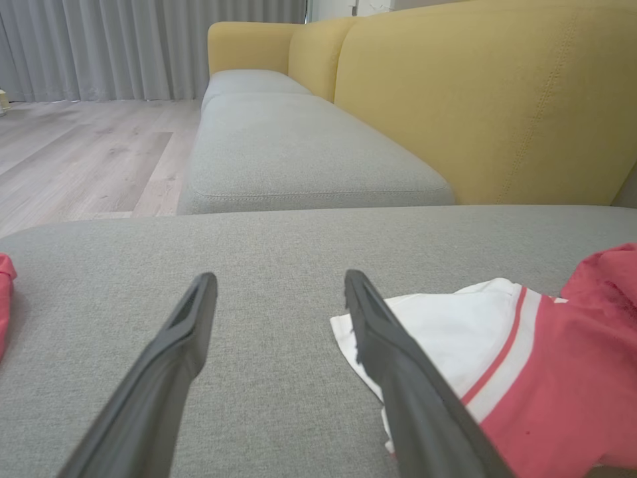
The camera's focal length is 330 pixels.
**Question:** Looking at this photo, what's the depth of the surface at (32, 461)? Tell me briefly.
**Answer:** I'd estimate 0.151 meters.

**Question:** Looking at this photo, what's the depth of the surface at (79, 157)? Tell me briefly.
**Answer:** I'd estimate 1.630 meters.

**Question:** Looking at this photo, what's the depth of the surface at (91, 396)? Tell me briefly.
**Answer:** I'd estimate 0.185 meters.

